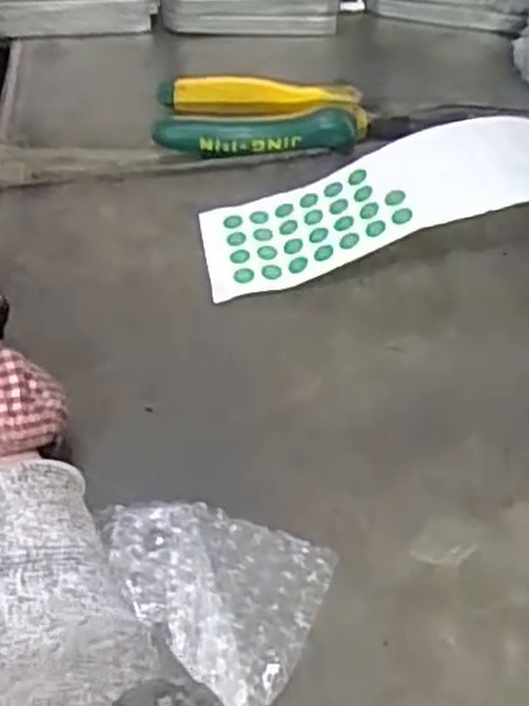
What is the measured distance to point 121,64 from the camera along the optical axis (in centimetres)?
52.6

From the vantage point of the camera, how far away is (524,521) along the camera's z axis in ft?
1.02

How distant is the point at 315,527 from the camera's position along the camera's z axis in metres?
0.31

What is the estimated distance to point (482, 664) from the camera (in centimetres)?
28.0

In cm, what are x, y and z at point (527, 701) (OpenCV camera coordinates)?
(8.8, 11.6, 27.2)

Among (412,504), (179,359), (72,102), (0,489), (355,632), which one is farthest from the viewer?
(72,102)

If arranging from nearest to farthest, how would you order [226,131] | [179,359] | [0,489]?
[0,489] → [179,359] → [226,131]

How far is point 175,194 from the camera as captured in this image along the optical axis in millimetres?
427

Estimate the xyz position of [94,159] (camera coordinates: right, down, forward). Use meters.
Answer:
(-0.089, -0.101, 0.438)

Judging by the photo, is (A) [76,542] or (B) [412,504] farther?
(B) [412,504]

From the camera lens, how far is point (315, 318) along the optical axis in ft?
1.23

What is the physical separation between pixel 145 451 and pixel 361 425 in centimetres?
8.8

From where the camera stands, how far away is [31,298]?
0.38 m

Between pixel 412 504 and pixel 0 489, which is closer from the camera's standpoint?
pixel 0 489

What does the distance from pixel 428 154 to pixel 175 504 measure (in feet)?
0.66

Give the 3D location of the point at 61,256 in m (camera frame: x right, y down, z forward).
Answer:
(-0.096, -0.046, 0.398)

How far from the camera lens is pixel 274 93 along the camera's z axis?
0.45 m

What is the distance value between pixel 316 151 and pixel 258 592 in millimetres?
249

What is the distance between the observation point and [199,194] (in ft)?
1.39

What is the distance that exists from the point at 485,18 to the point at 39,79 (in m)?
0.28

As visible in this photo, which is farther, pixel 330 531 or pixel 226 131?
pixel 226 131

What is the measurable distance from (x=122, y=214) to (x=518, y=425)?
21.8 centimetres
